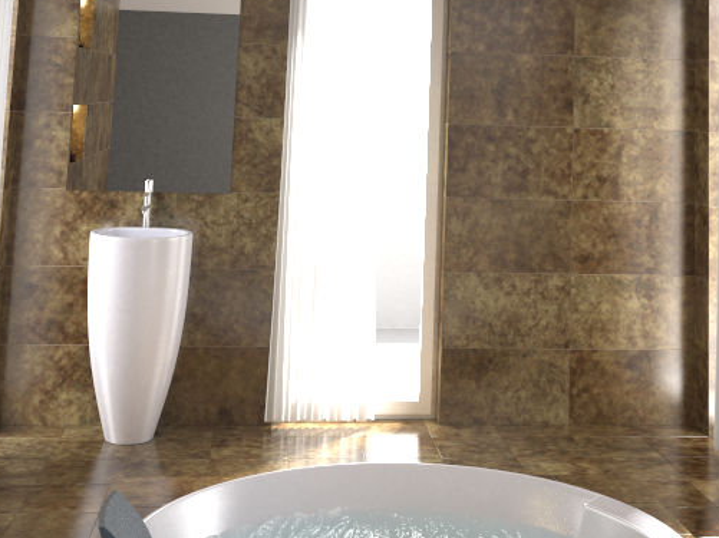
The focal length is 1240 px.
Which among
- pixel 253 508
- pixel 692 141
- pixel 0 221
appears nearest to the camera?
pixel 253 508

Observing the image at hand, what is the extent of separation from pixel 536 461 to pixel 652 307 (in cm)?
107

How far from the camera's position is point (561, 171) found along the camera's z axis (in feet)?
20.6

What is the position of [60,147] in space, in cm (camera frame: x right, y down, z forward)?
(-142, -58, 607)

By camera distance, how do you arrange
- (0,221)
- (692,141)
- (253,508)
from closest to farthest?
(253,508) < (0,221) < (692,141)

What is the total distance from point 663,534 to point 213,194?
2758 millimetres

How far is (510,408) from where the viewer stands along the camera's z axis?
21.0ft

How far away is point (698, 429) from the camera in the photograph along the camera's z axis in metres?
6.41

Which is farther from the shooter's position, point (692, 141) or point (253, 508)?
point (692, 141)

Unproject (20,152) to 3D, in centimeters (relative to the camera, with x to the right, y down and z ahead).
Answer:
(-160, -55, 606)

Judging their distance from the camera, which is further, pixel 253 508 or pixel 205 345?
pixel 205 345

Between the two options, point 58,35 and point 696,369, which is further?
point 696,369

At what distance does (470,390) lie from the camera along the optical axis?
6.38m

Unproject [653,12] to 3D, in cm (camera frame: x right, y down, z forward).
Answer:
(150, -126, 619)

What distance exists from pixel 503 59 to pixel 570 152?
574 mm

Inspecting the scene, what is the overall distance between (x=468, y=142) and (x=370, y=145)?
49 centimetres

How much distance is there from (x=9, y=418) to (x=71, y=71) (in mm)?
1599

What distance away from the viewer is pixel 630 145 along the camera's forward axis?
6.28m

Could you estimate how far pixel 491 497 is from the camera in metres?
4.90

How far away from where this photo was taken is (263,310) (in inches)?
246

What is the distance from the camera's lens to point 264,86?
6.10 meters

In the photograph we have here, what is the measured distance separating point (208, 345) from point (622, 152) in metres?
2.21

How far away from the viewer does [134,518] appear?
13.7 feet
